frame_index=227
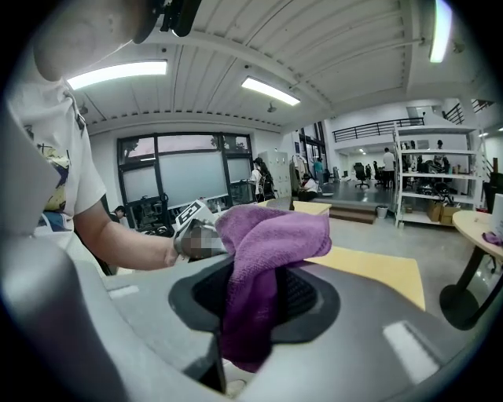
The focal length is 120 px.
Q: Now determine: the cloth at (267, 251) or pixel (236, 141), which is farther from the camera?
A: pixel (236, 141)
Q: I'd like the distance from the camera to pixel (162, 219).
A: about 201 centimetres
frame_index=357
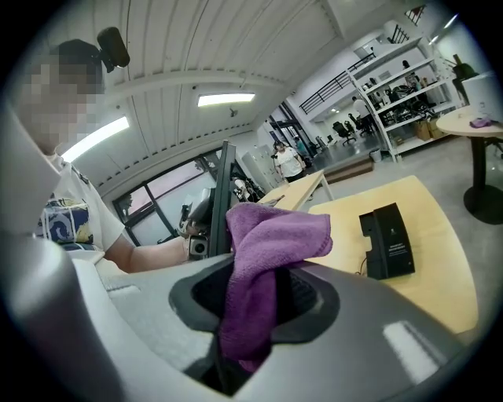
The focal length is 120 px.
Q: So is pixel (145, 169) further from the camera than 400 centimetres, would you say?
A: no
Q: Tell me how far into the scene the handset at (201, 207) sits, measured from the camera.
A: about 16 centimetres
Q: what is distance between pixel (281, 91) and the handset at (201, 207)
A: about 385 centimetres
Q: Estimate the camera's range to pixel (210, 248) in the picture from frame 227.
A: about 16 centimetres
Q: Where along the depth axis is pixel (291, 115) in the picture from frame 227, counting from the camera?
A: about 291 centimetres
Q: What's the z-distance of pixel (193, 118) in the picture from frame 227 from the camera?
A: about 222 centimetres
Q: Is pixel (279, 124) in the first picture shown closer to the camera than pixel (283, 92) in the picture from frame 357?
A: no
